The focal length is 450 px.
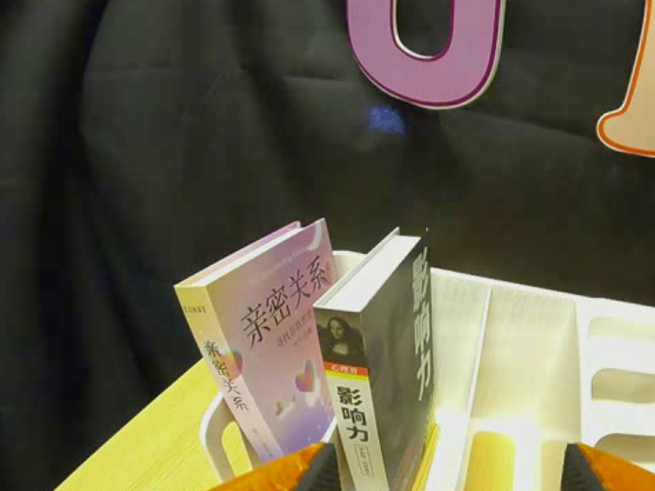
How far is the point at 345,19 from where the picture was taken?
1.768 feet

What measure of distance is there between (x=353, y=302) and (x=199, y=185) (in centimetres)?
50.7

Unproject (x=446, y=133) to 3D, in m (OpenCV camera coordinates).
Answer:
(0.147, -0.167, 0.541)

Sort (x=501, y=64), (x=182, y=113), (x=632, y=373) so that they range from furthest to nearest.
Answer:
1. (x=182, y=113)
2. (x=501, y=64)
3. (x=632, y=373)

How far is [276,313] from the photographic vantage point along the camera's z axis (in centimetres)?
33.2

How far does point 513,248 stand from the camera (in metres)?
0.574

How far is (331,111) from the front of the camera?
0.601 meters

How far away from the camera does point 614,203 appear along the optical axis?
478 mm

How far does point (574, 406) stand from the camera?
0.923 feet

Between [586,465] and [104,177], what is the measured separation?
77.4 centimetres

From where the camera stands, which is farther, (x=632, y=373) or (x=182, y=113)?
(x=182, y=113)

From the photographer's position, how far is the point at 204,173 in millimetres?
681

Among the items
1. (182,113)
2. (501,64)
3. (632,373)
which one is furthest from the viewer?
(182,113)

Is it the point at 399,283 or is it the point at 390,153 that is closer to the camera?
the point at 399,283

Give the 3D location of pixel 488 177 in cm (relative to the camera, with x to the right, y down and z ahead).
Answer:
(20.7, -10.4, 54.3)

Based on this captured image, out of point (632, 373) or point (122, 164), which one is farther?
point (122, 164)

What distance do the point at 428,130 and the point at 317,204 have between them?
212 millimetres

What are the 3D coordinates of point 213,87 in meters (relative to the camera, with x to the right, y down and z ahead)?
(-0.192, -0.272, 0.635)

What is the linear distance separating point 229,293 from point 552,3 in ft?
1.594

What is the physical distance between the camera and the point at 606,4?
36.4 centimetres

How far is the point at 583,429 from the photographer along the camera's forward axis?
0.779 ft

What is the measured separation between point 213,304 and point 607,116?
48.0cm

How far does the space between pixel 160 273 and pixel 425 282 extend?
0.520 meters
